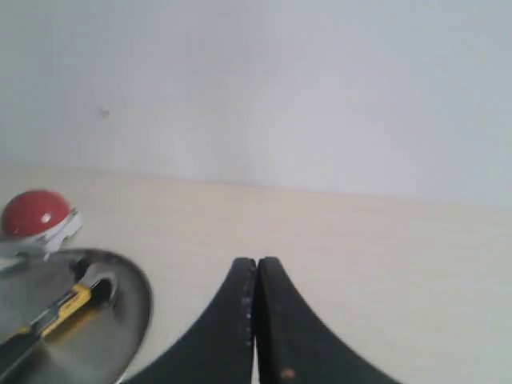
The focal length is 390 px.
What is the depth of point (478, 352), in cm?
41.8
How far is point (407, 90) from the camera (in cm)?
54.8
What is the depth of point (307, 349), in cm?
7.2
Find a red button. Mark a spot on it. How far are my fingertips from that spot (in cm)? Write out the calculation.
Where the fingertips would meet: at (259, 287), depth ≈ 12.0 cm
Red button: at (36, 210), depth ≈ 55.7 cm
Forward = object depth − fingertip depth = 55.7 − 12.0 = 43.7 cm
Right of the fingertips ≈ -30.7 cm
Down from the fingertips ≈ 1.3 cm
Total distance = √(forward² + right² + down²) = √(43.7² + (-30.7)² + 1.3²) = 53.4 cm
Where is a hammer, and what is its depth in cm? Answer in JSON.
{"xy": [97, 287], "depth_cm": 50.2}
